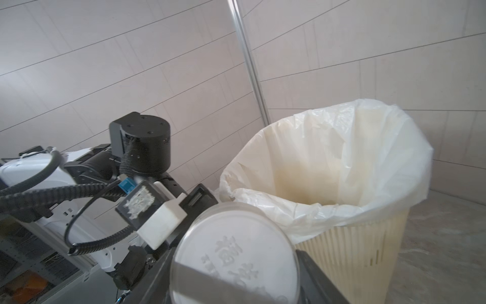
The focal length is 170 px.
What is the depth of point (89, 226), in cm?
40.4
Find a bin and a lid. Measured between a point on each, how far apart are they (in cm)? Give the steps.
Bin: at (355, 263), depth: about 20.2 cm
Lid: at (234, 252), depth: about 8.3 cm
Gap in the image plane: about 16.0 cm
Depth gap = 20.2 - 8.3 = 11.9 cm
Total distance = sqrt(gap in the image plane^2 + depth gap^2) = sqrt(16.0^2 + 11.9^2) = 19.9 cm
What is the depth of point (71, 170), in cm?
23.4
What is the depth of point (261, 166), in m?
0.350
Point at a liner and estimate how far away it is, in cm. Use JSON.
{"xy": [341, 158], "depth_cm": 34.2}
